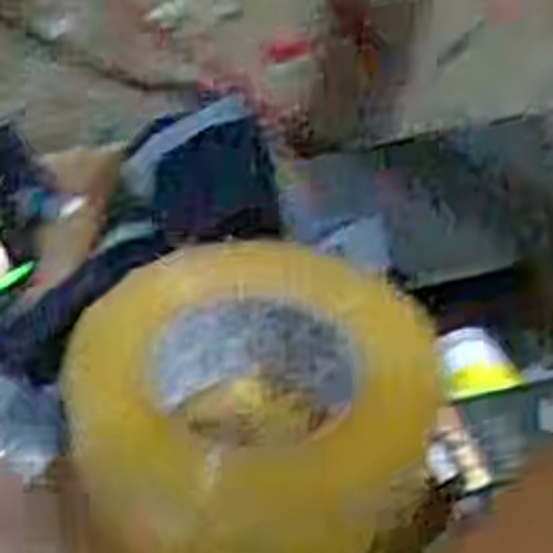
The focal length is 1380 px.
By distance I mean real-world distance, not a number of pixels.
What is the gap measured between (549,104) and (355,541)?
12.50 inches

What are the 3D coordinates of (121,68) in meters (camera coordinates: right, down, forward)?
(-0.075, -0.100, 0.669)

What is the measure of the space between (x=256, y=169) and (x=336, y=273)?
0.137 m

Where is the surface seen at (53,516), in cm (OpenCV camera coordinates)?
(-8.6, 9.2, 52.2)

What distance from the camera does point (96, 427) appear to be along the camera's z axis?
544 millimetres

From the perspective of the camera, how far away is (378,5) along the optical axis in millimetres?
680

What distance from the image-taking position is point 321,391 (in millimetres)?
571

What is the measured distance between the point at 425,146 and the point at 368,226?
5.1 centimetres

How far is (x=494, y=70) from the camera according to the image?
2.415ft

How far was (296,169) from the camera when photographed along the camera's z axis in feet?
2.366

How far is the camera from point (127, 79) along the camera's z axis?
0.676m

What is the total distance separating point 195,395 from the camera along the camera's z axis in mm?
560

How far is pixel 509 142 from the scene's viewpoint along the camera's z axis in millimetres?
754

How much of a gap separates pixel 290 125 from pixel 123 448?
221 mm

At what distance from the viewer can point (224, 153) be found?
693 millimetres

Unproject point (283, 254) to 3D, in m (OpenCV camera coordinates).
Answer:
(0.003, -0.009, 0.587)

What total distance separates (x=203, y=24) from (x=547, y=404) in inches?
9.48

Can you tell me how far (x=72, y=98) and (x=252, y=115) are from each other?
88 mm
